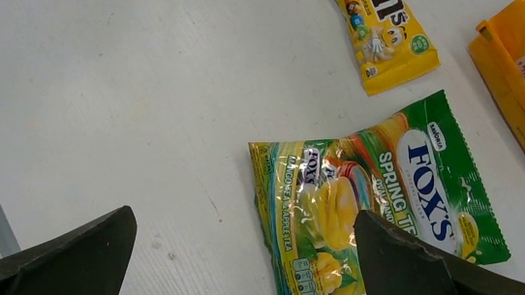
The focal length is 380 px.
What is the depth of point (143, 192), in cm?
31.3
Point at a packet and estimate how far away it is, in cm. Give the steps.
Pixel: (407, 168)
Endpoints: (263, 231), (477, 174)
Apparent size = √((477 - 263)² + (231 - 174)²) = 221 px
True size ≈ 16.6 cm
Depth = focal length · true size / apparent size = 380 · 16.6 / 221 = 28.5 cm
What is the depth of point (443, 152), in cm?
29.0
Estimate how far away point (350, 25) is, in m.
0.316
